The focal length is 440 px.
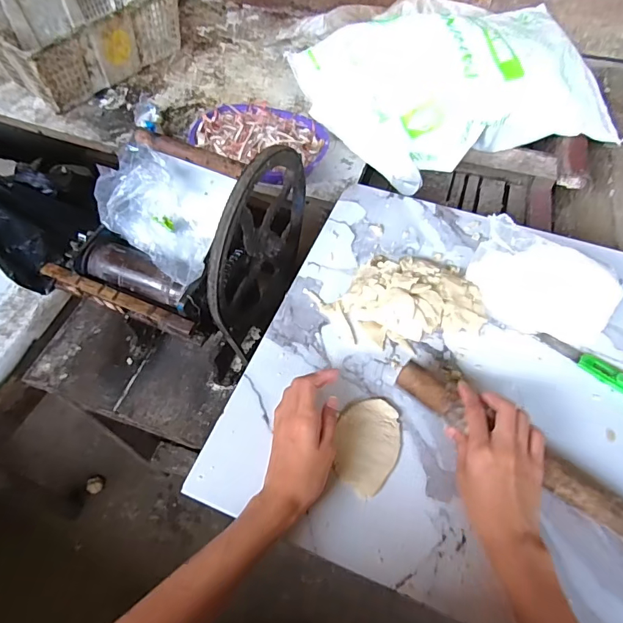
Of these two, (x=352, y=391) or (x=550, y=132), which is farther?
(x=550, y=132)

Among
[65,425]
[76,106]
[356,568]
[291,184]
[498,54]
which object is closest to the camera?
[356,568]

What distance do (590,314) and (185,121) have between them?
1009 millimetres

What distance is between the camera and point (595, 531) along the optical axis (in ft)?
1.359

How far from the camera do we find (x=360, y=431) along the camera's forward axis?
0.463 meters

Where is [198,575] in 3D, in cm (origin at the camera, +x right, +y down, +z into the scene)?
(-8.6, 20.0, 33.2)

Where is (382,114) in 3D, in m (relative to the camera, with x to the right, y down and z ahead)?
(0.161, -0.451, 1.003)

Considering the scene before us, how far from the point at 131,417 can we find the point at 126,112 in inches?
31.85

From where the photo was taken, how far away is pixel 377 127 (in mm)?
1015

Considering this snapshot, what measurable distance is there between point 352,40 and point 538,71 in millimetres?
405

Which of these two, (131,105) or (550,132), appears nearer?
(550,132)

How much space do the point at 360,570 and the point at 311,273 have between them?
345 millimetres

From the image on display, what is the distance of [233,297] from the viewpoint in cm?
59.3

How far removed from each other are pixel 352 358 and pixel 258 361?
0.111 m

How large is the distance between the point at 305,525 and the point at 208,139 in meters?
0.827

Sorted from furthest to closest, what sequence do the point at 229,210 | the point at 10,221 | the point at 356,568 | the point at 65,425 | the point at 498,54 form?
the point at 65,425 → the point at 498,54 → the point at 10,221 → the point at 229,210 → the point at 356,568

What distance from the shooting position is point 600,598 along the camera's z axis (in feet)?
1.236

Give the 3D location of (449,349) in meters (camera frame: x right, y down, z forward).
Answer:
(0.164, 0.045, 0.521)

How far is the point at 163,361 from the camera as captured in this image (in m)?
0.750

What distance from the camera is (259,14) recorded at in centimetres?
140.3

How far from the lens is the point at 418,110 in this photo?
3.205ft

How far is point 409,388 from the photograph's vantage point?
45.2cm

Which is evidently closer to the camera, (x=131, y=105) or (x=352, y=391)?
(x=352, y=391)
